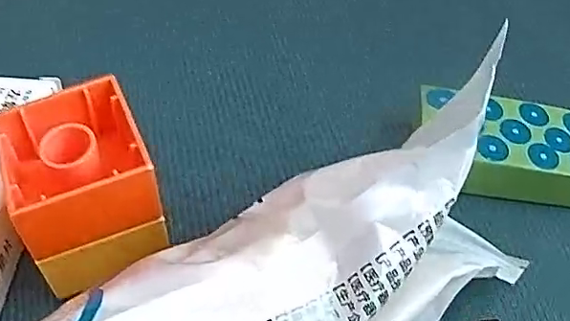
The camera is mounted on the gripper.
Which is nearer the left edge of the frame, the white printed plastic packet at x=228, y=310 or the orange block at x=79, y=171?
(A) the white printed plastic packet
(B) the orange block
B
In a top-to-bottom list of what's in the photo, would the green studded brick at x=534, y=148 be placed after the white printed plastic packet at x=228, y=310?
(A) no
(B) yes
A
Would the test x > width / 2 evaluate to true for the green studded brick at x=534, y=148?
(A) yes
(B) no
A
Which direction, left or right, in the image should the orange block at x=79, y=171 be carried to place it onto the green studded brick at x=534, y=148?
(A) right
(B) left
A
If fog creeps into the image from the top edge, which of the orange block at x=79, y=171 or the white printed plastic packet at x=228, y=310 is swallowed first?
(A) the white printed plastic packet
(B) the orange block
B
